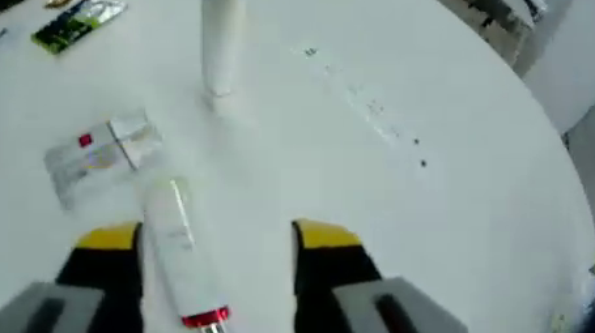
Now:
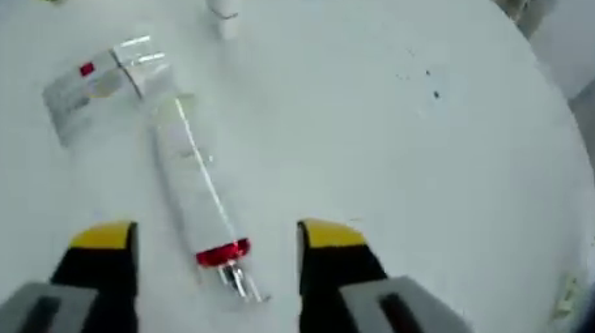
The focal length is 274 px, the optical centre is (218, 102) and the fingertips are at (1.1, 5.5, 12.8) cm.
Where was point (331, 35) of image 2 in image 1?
[322, 110]
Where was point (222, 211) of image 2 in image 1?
[207, 283]
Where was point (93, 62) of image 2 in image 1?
[91, 133]
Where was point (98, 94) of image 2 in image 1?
[96, 166]
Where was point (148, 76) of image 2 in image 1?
[143, 152]
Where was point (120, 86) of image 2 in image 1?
[116, 161]
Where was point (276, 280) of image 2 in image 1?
out of view
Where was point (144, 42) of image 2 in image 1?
[140, 117]
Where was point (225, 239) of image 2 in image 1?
[208, 307]
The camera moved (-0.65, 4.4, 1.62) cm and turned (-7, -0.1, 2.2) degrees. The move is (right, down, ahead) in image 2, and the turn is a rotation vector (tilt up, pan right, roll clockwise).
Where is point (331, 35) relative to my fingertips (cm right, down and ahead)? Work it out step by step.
In image 1: (322, 110)
Lens distortion: too large to triangulate
Estimated depth ≈ 29.9 cm
Right of the camera ≈ 13.4 cm
Down from the camera ≈ -8.0 cm
Offset = (right, down, depth) − fingertips = (13.4, -8.0, 29.9) − (1.1, 5.5, 12.8) = (12.3, -13.5, 17.1) cm
Would the fingertips close on that exact spot? no
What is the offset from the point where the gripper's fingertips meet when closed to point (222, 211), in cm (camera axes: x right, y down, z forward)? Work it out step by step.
In image 1: (207, 283)
Lens distortion: too large to triangulate
Estimated depth ≈ 17.0 cm
Right of the camera ≈ 0.2 cm
Down from the camera ≈ 7.1 cm
Offset = (right, down, depth) − fingertips = (0.2, 7.1, 17.0) − (1.1, 5.5, 12.8) = (-0.9, 1.6, 4.2) cm
Would the fingertips close on that exact spot? no
